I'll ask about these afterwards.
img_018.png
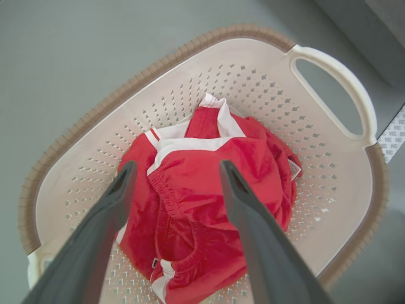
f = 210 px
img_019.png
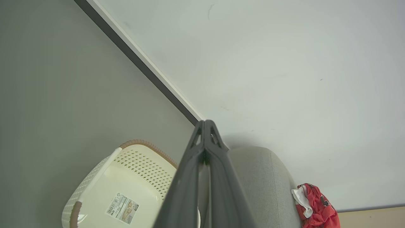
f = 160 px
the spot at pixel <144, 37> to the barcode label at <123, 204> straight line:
535 millimeters
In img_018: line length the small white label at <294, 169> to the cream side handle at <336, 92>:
193 millimeters
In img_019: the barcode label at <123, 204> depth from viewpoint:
428 millimeters
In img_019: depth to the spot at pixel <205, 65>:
566 millimeters
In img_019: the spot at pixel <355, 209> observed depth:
1260 millimeters
